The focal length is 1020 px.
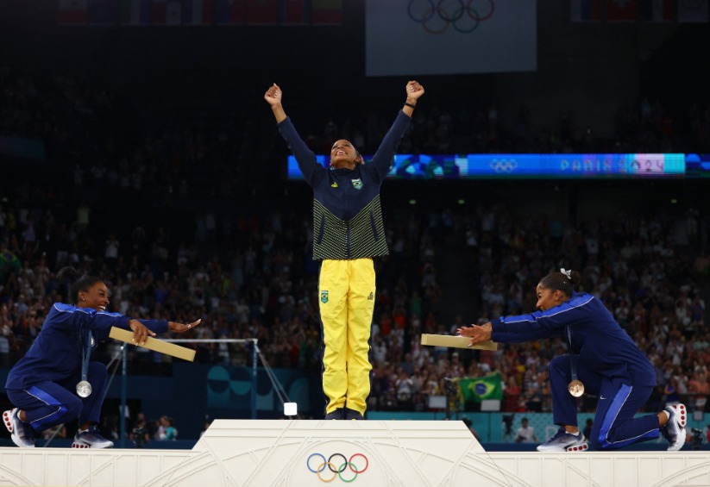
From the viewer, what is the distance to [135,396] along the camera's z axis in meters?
20.2

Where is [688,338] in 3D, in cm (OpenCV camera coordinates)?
(798, 227, 2425)

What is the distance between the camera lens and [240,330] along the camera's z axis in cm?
2316

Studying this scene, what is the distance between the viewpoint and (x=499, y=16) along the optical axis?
26.1m

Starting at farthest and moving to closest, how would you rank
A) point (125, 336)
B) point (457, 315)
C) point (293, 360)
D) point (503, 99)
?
1. point (503, 99)
2. point (457, 315)
3. point (293, 360)
4. point (125, 336)

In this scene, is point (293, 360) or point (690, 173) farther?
point (690, 173)

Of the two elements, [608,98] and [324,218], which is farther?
[608,98]

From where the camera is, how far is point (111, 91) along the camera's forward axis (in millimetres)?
31859

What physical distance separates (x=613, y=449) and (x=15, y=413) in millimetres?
4597

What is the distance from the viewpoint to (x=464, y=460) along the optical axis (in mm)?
6406

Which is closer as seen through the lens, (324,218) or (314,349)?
(324,218)

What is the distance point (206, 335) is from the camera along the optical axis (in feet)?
73.5

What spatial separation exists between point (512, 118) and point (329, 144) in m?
6.56

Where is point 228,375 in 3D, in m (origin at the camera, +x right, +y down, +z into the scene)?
(-2.58, 2.68, 20.62)

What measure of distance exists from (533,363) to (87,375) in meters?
15.2

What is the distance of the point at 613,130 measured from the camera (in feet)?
103

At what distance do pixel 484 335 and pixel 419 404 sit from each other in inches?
498

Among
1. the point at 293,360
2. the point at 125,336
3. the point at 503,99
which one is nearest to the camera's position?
the point at 125,336

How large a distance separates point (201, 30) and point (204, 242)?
8.38m

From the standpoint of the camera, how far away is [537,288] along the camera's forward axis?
822 centimetres

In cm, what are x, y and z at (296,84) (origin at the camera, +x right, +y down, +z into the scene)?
(-194, -525, 3359)

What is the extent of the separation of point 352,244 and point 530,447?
10774mm

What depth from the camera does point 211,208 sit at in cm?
2939
